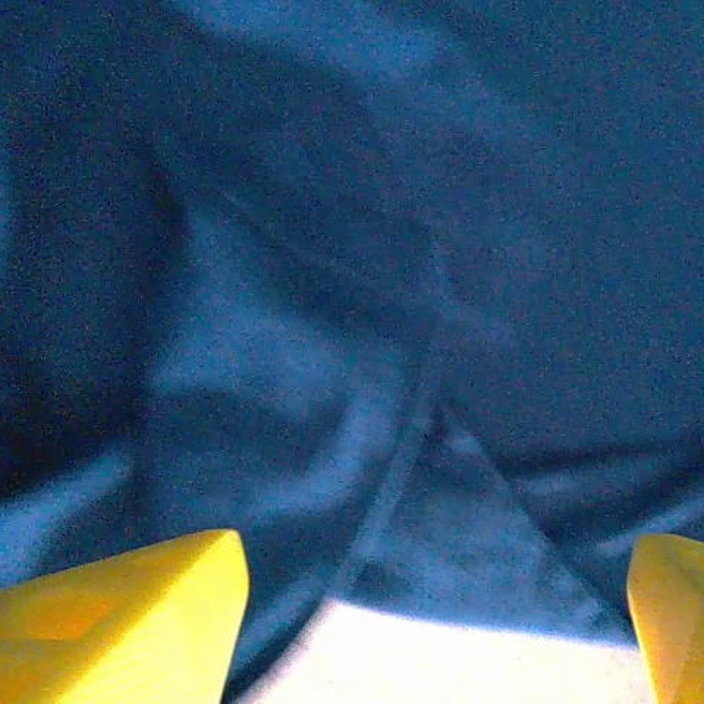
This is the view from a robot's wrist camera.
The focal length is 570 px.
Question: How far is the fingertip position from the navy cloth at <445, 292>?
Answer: 13.7 cm

